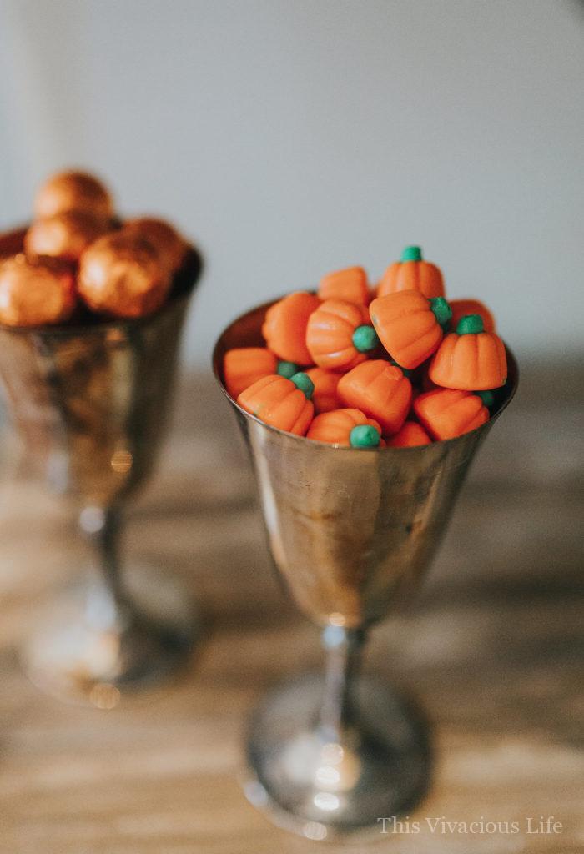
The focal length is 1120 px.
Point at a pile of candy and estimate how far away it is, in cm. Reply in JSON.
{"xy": [371, 361], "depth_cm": 29.2}
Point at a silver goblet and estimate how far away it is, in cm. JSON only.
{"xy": [345, 590], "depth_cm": 31.2}
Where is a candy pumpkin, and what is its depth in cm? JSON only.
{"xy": [409, 324], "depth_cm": 28.4}
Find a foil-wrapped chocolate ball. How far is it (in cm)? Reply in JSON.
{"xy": [122, 276], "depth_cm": 32.3}
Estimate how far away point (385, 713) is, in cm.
39.0
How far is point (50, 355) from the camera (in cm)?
32.2
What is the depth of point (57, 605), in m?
0.428
